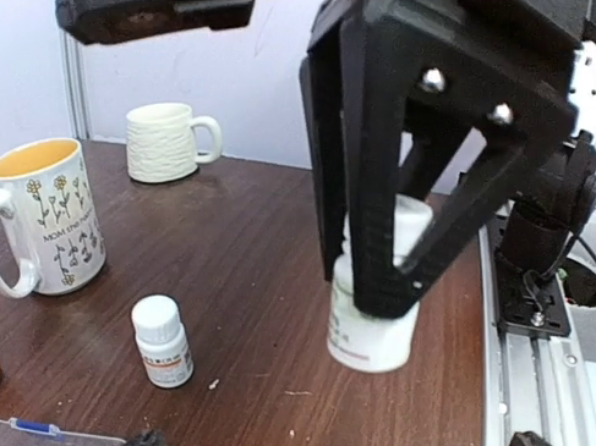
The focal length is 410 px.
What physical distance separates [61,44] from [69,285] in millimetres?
573

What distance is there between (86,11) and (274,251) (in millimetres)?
327

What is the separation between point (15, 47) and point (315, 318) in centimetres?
67.7

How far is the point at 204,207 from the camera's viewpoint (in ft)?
1.55

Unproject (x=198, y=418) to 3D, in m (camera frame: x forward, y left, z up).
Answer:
(0.237, 0.065, -0.123)

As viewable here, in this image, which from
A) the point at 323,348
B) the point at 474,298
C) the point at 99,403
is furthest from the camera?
the point at 474,298

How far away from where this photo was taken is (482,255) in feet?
1.30

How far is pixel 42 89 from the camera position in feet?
2.10

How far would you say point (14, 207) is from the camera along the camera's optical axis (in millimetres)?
274

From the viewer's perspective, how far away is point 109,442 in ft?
0.58

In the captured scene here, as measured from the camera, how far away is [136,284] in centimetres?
34.9

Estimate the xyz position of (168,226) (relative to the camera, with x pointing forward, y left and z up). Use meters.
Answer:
(0.436, 0.142, -0.003)

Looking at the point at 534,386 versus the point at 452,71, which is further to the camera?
the point at 534,386

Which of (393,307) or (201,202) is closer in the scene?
(393,307)

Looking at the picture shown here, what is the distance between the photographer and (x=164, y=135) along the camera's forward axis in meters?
0.50

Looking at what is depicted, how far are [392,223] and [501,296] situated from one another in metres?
0.29

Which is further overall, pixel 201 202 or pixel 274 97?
pixel 274 97

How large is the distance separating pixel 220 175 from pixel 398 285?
0.47m

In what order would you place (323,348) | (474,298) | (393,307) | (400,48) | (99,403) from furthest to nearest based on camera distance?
(474,298), (323,348), (99,403), (393,307), (400,48)

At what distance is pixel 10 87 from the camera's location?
570 millimetres

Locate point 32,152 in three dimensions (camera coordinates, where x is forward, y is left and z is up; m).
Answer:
(0.328, 0.247, 0.068)

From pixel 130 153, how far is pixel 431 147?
469 mm

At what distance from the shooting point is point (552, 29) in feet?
0.24
